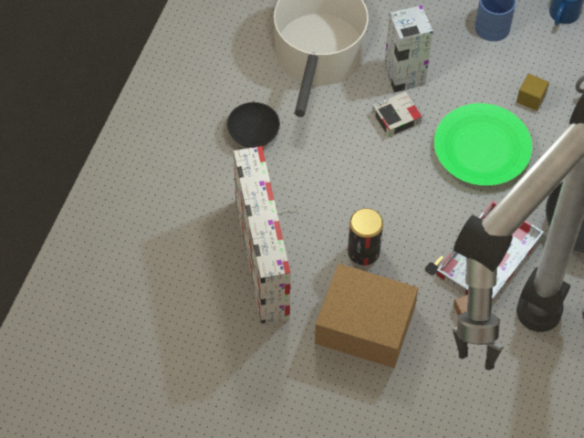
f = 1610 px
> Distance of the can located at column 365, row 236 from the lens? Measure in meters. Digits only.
3.12
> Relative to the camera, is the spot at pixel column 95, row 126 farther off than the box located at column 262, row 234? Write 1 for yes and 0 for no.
1
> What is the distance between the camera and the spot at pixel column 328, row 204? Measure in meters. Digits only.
3.30
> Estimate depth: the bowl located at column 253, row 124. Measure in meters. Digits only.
3.39
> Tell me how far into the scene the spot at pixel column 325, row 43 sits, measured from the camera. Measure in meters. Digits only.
3.50
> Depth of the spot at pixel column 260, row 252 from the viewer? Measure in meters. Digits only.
3.02
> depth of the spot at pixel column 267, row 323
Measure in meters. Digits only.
3.16
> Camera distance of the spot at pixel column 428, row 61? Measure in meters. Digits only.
3.37
